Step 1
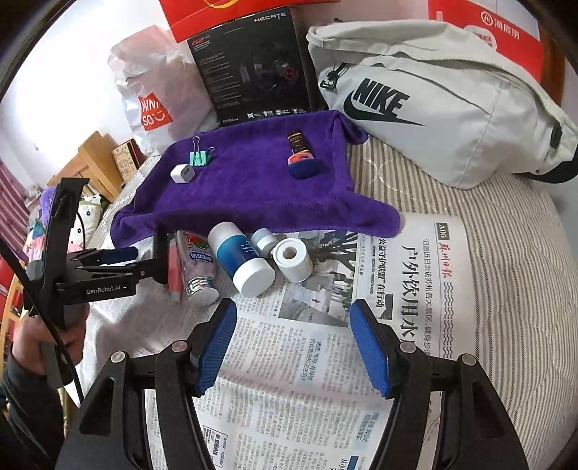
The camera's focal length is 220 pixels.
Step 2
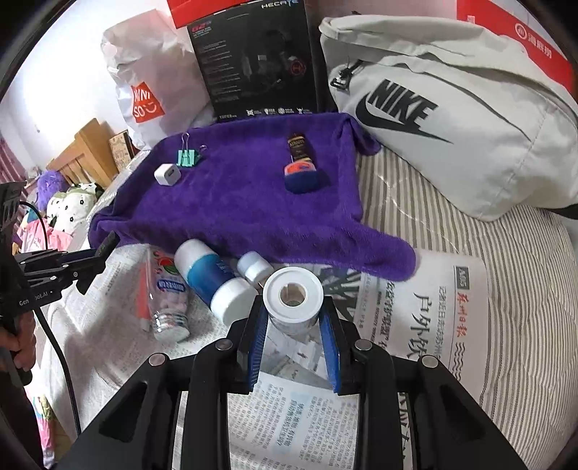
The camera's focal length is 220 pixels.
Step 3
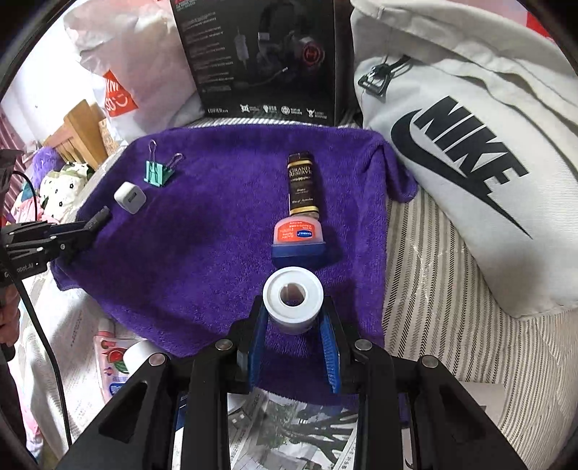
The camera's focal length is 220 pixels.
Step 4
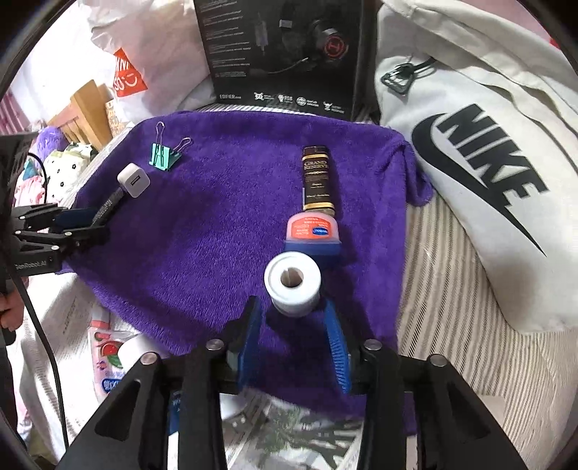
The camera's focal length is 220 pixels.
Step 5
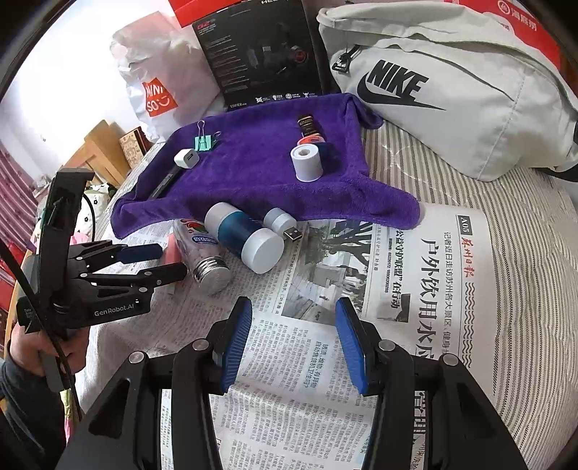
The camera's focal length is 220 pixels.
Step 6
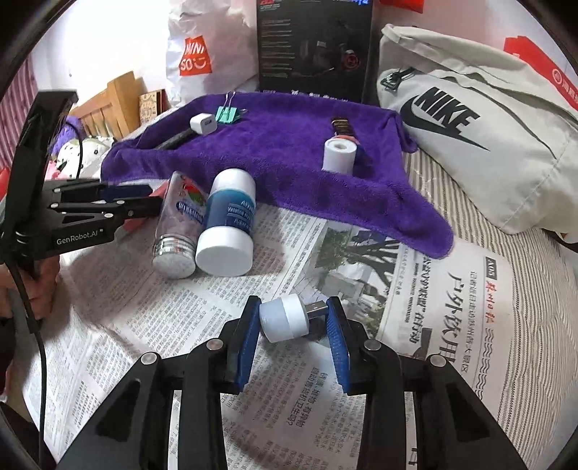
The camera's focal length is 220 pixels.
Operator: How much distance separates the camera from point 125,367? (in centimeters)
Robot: Approximately 9.3 centimeters
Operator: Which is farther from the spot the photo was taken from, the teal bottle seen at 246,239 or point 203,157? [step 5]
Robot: Point 203,157
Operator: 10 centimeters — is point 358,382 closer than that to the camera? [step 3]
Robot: Yes
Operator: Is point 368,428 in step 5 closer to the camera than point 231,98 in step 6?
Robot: Yes
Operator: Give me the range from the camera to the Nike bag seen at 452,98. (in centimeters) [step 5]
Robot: Approximately 14.5 centimeters
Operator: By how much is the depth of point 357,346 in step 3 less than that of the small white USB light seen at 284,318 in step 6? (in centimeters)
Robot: 3.0 centimeters
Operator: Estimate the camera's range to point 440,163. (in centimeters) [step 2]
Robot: Approximately 18.4 centimeters
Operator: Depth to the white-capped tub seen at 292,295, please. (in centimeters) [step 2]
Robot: Approximately 11.3 centimeters
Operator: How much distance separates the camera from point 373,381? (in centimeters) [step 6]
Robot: Approximately 6.0 centimeters
